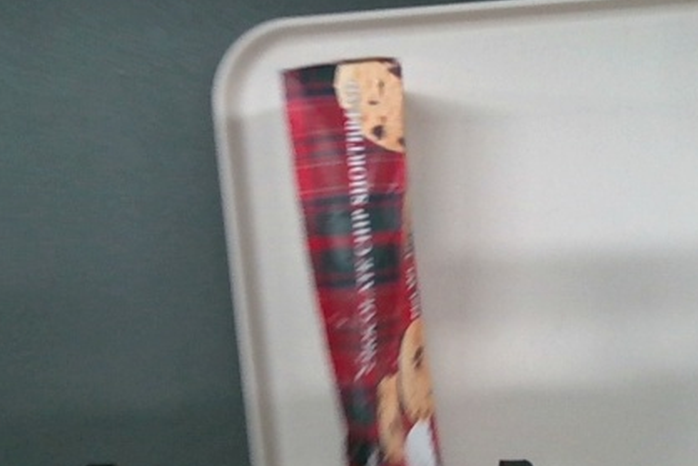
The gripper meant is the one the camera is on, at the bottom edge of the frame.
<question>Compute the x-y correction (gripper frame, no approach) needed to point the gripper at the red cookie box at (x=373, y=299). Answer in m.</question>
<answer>0.019 m right and 0.031 m up</answer>
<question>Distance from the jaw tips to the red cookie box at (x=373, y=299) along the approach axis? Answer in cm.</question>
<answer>5.0 cm</answer>
